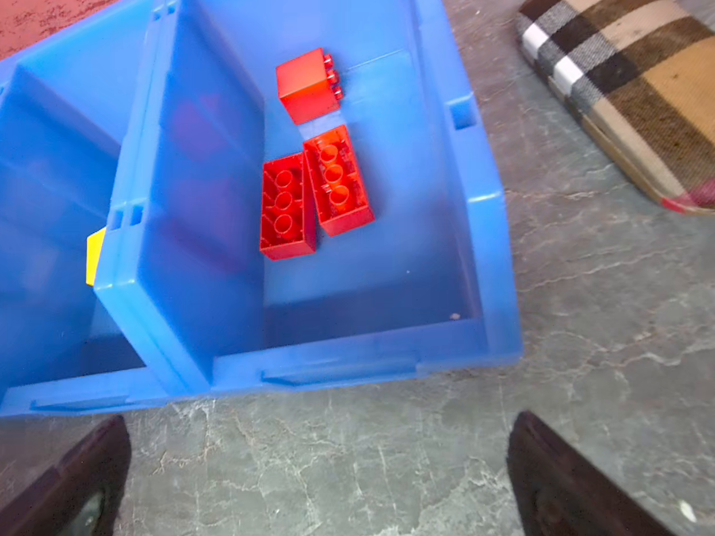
> Would the centre of the photo get closer to the plaid case located at (701, 126) if the plaid case located at (701, 126) were nudged slightly leftward?
Yes.
> Hit the plaid case located at (701, 126) from its right side, as seen in the image: would it move toward the picture's middle?
Yes.
